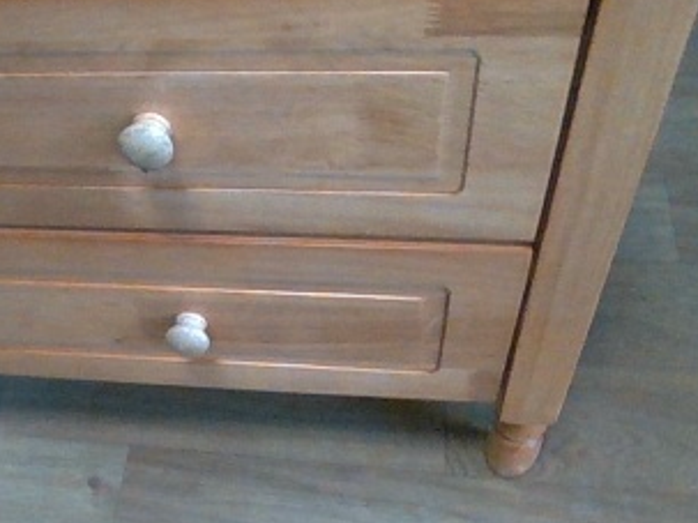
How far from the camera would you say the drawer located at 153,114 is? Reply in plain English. The drawer located at 153,114 appears at a camera distance of 0.419m.
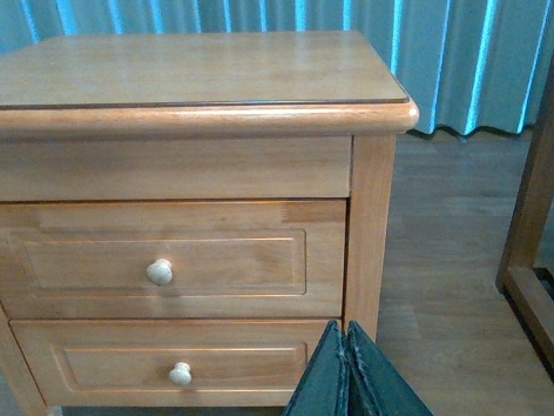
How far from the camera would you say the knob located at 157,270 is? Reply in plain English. The knob located at 157,270 appears at a camera distance of 0.456m.
